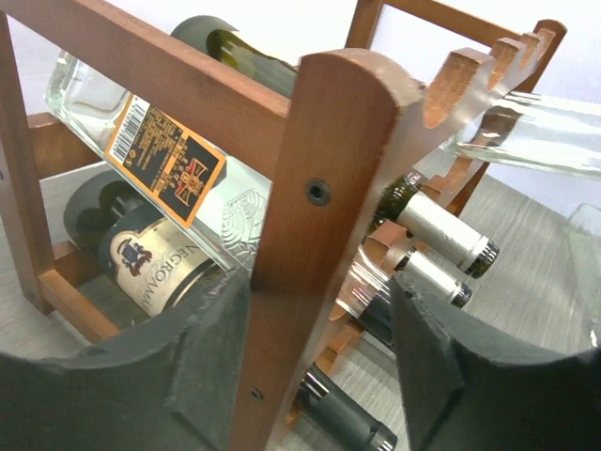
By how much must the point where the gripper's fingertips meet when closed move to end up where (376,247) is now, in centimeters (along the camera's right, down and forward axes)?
(3.8, -0.6, 8.8)

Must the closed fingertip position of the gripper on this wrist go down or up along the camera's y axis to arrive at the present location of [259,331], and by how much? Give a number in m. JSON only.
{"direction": "down", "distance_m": 0.021}

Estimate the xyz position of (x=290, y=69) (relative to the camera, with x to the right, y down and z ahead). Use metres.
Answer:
(-0.007, -0.115, 0.299)

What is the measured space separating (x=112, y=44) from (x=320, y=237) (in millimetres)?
100

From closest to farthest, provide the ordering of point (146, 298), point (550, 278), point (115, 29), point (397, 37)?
point (115, 29) < point (146, 298) < point (550, 278) < point (397, 37)

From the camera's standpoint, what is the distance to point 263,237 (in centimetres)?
13.1

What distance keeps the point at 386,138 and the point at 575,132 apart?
0.925 ft

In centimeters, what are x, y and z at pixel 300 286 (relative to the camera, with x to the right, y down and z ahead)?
(0.0, 2.0, 13.2)

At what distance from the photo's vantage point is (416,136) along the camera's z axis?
0.119 meters

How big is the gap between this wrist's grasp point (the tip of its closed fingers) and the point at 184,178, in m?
0.106

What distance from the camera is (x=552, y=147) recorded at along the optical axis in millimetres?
303

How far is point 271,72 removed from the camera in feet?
0.981

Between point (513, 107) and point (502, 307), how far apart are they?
0.818 ft

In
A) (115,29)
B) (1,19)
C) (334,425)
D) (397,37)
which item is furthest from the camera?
(397,37)

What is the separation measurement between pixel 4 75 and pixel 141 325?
189 millimetres

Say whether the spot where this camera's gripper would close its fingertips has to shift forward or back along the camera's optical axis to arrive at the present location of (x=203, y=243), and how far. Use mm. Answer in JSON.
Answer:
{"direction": "forward", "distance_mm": 69}

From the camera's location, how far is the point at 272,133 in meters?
0.116

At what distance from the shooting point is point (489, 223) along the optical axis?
0.592 metres

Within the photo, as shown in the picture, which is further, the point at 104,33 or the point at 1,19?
the point at 1,19

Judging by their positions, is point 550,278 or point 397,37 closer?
point 550,278

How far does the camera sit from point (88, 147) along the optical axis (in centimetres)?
27.9

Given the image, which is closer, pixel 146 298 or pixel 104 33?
pixel 104 33

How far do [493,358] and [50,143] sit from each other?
279mm

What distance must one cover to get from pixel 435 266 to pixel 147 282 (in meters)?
0.270

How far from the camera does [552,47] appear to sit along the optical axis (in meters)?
0.391

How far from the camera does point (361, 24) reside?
44.2 centimetres

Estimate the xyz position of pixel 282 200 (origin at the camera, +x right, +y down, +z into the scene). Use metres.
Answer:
(-0.005, -0.007, 0.119)
